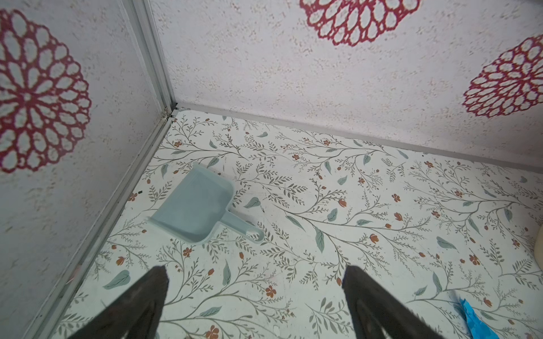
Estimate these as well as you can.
Should an alarm that triggers when the pale blue dustpan is left of the gripper in the camera view stay silent? No
If this photo were mirrored horizontally, on which side of the gripper would the pale blue dustpan appear, left or right? Right
